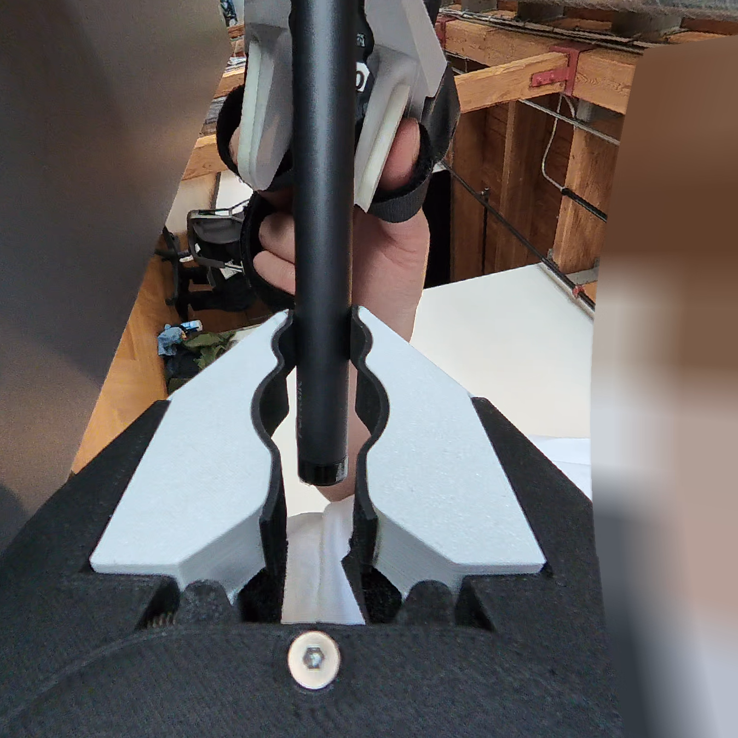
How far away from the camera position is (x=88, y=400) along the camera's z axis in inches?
4.73

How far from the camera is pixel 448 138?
18.2 centimetres

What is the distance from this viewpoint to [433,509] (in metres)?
0.074

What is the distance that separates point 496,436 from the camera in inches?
3.49

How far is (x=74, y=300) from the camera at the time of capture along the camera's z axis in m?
0.122

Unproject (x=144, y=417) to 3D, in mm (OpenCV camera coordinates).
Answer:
(-47, 10, 87)

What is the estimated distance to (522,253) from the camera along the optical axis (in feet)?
15.308

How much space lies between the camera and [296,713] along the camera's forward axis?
4.7 centimetres

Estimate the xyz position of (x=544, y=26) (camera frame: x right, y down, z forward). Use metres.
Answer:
(1.212, -2.433, 3.146)

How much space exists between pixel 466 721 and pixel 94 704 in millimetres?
39

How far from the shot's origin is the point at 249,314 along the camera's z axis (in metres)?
3.863

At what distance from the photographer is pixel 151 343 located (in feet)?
8.845

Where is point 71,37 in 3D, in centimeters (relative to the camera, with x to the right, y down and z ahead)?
(-11.3, -12.7, 15.2)
